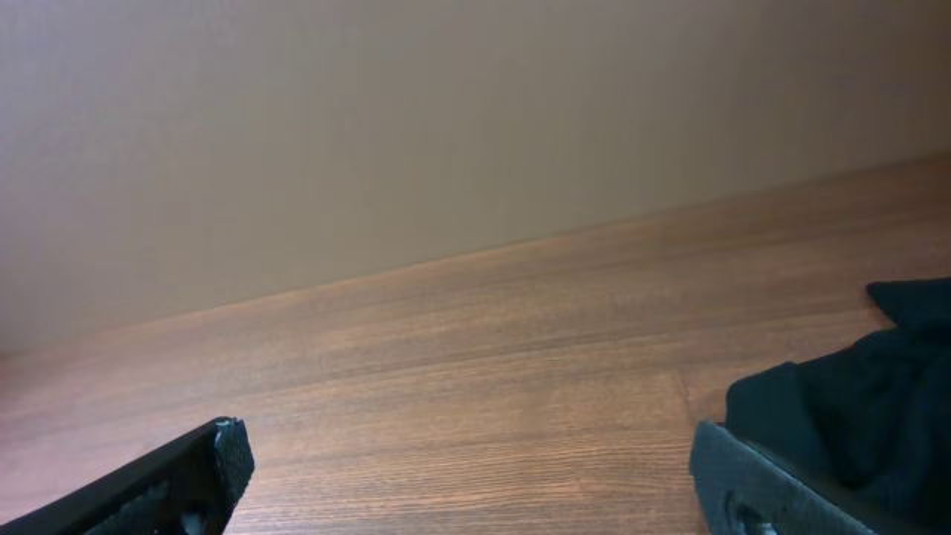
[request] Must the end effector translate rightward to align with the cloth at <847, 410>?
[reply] Yes.
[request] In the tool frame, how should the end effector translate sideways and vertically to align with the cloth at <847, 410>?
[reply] Right 221 millimetres, down 123 millimetres.
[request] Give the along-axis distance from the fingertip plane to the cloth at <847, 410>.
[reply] Approximately 150 millimetres.
